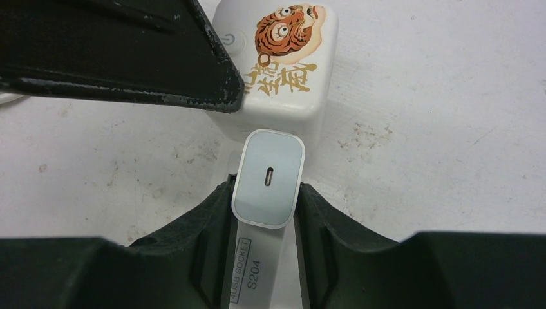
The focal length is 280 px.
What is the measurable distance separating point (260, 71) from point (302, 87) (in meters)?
0.019

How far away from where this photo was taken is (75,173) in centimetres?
21.3

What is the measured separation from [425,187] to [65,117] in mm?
278

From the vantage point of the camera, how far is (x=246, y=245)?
0.135 m

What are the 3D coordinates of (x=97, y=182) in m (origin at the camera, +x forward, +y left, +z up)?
(0.209, 0.131, -0.021)

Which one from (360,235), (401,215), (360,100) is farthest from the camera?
(360,100)

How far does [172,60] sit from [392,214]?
160 millimetres

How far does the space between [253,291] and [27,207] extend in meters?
0.194

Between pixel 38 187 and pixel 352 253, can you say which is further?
pixel 38 187

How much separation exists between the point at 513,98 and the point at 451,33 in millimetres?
63

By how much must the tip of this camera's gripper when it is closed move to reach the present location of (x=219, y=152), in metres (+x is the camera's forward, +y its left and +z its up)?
(0.055, 0.035, 0.020)

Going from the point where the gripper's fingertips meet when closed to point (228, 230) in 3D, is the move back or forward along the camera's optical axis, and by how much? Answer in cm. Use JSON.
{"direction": "back", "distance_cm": 3.1}

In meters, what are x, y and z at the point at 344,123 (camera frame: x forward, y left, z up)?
(0.199, -0.052, 0.021)

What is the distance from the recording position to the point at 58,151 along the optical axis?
0.719ft

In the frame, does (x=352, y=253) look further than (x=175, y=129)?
No

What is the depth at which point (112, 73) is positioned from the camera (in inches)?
2.92

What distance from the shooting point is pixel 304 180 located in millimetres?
192

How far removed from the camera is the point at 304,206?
4.32 inches

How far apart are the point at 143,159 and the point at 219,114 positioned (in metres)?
0.114

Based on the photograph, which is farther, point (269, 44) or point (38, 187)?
point (38, 187)

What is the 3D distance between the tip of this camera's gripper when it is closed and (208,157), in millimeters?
71

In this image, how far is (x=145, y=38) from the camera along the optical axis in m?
0.079

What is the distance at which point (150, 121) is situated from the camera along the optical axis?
21.7cm

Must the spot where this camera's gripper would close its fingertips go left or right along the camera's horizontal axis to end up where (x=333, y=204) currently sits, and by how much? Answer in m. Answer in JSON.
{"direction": "right", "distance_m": 0.045}

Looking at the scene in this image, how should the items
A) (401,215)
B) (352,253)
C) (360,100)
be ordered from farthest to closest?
(360,100), (401,215), (352,253)

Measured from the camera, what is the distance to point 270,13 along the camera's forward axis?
120 millimetres

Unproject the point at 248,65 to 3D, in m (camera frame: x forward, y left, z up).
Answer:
(0.115, 0.009, 0.037)
